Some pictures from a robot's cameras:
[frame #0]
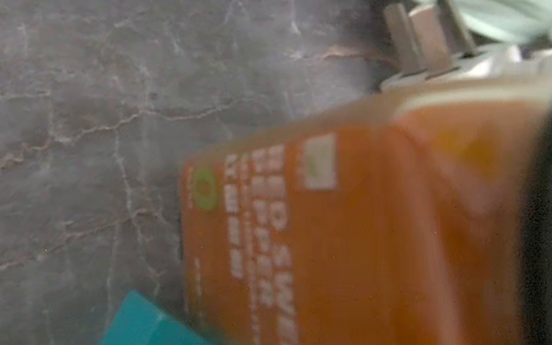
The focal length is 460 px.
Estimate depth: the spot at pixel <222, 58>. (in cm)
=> 13.0 cm.
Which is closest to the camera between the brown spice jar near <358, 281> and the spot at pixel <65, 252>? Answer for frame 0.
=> The brown spice jar near <358, 281>.
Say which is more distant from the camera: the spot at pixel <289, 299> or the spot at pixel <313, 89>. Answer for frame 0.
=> The spot at pixel <313, 89>.
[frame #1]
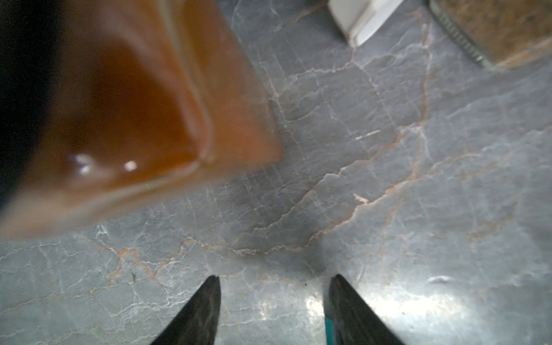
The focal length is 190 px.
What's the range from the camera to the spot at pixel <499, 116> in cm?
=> 8.7 cm.
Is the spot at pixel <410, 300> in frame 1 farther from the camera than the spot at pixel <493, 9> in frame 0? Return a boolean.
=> False
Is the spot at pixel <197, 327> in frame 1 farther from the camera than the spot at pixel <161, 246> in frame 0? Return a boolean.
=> False
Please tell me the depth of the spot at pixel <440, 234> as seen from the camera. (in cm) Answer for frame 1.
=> 9.5 cm.
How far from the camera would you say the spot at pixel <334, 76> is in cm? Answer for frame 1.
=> 9.6 cm.
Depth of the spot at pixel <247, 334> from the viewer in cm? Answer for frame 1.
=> 11.7 cm.
